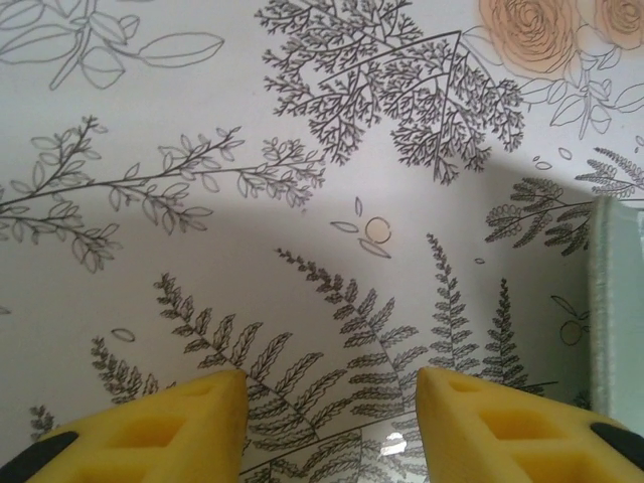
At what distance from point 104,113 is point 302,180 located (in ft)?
0.162

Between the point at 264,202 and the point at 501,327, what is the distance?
79mm

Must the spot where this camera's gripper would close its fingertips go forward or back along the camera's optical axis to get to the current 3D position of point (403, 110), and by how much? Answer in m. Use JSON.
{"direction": "forward", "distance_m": 0.019}

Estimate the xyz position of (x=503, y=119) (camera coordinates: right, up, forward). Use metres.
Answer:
(0.056, 0.038, 0.122)

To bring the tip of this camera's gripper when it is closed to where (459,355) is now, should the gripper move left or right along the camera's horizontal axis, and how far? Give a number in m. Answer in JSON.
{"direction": "right", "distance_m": 0.037}

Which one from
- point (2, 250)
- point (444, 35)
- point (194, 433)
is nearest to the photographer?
point (194, 433)

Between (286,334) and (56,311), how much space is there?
0.052 metres

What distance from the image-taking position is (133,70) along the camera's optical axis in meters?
0.093

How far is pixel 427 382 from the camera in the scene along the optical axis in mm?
85

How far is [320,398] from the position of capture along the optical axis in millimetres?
101

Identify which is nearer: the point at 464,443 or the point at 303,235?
the point at 464,443

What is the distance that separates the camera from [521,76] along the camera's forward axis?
125 mm

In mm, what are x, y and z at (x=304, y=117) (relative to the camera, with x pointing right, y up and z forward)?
(-6, 33, 104)

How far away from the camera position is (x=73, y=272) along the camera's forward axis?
0.286 ft

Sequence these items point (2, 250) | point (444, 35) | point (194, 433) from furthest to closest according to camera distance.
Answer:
point (444, 35), point (2, 250), point (194, 433)

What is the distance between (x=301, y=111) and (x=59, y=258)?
0.068 metres

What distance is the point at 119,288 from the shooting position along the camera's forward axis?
0.090 m

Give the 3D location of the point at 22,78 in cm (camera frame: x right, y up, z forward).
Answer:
(-6.8, 3.6, 8.7)

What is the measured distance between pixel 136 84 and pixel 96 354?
0.064 meters

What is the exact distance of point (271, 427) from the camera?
0.097 meters

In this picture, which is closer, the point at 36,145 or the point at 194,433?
the point at 194,433

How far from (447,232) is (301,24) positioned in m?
0.071

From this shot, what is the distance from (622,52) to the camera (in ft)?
0.451

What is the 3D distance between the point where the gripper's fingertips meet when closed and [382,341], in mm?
20

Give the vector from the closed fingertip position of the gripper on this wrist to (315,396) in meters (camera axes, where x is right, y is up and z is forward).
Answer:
(-0.004, -0.005, 0.007)

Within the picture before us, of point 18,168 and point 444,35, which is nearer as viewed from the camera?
point 18,168

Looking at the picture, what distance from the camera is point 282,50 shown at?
104 mm
